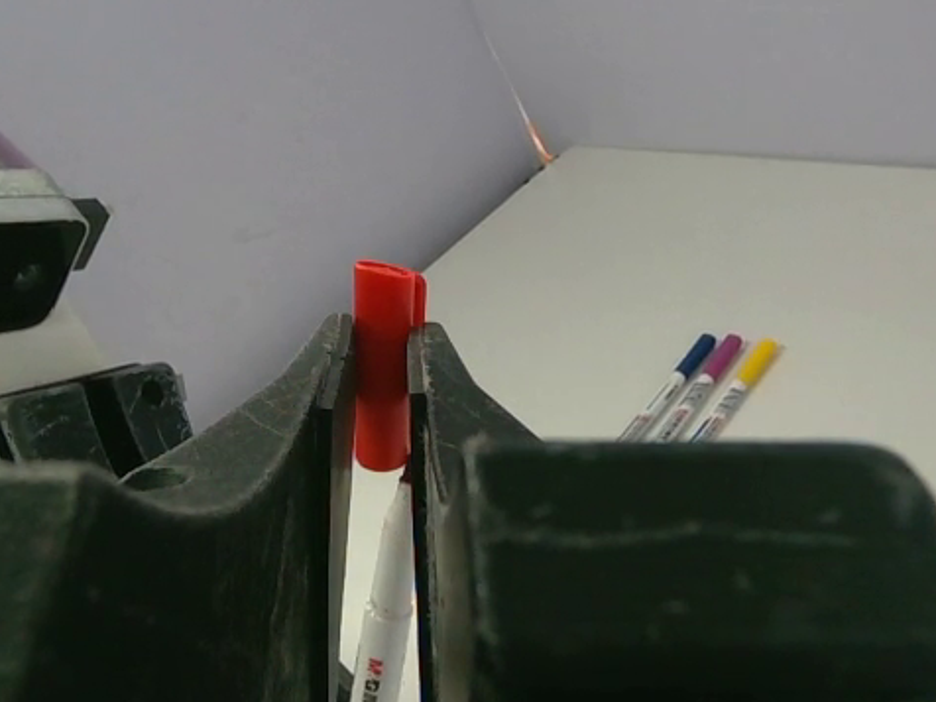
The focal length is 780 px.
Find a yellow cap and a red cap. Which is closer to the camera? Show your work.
Yellow cap: at (763, 354), depth: about 54.0 cm
Red cap: at (388, 292), depth: about 13.9 cm
Comparison: 13.9 < 54.0
Closer: red cap
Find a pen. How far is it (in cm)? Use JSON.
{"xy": [702, 347], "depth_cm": 57.0}
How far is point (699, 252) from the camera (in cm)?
67.5
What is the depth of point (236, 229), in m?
0.806
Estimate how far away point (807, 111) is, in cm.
68.8
